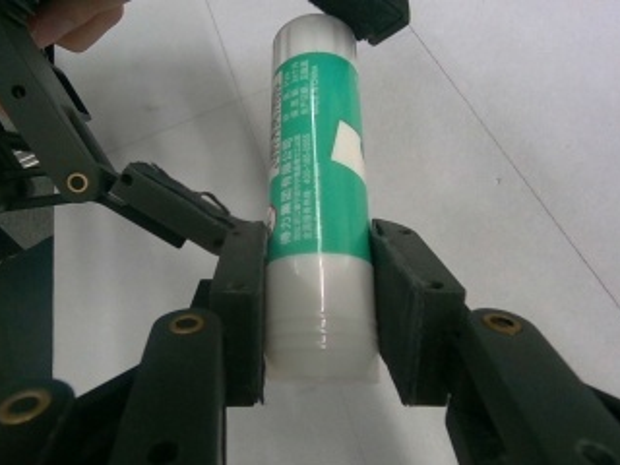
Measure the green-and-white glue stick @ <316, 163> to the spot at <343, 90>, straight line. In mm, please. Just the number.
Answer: 21
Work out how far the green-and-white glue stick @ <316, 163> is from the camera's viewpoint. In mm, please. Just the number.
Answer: 84
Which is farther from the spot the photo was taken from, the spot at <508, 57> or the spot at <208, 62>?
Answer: spot at <208, 62>
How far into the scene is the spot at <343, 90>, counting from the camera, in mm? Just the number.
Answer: 94
